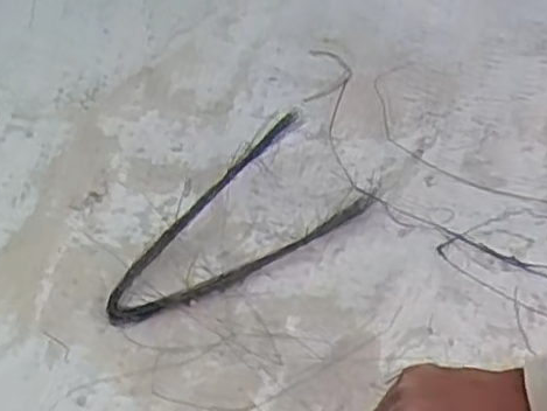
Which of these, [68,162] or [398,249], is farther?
[68,162]

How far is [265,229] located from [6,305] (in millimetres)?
382

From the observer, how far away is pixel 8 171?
1.271m

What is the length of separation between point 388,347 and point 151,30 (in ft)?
2.943

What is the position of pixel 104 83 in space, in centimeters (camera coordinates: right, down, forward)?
(-32.1, -23.1, 146.2)

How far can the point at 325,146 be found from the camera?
4.269ft

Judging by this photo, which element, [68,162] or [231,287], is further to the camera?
[68,162]

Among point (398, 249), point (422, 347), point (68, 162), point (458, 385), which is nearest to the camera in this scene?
point (458, 385)

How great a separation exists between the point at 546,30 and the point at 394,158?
56.9 centimetres

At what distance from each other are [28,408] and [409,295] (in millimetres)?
511

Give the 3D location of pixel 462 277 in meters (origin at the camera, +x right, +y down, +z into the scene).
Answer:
(0.266, 0.101, 1.077)

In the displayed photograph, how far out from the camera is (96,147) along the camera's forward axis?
132.2 centimetres

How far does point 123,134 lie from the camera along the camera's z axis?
135.4 cm

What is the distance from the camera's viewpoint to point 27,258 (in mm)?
1115

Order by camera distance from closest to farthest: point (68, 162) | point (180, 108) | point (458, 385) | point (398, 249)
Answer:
point (458, 385), point (398, 249), point (68, 162), point (180, 108)

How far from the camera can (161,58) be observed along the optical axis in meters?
1.503

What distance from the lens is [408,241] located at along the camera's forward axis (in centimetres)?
113.1

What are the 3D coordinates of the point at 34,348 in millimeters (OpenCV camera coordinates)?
(-308, 184, 993)

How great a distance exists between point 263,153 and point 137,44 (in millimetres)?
471

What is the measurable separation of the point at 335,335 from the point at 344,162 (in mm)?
376

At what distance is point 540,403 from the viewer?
490mm

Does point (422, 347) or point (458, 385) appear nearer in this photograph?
point (458, 385)

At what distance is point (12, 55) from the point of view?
155.1 centimetres
